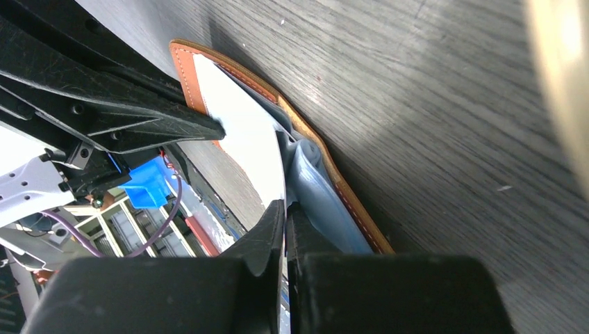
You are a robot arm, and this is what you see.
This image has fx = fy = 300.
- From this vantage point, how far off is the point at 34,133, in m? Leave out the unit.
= 0.165
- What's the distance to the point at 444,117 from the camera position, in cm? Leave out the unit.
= 7.0
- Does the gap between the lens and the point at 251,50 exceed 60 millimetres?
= Yes.
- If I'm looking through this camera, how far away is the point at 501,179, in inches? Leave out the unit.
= 2.6
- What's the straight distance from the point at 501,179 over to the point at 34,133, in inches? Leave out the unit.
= 8.4
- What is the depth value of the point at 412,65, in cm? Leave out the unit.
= 6.9
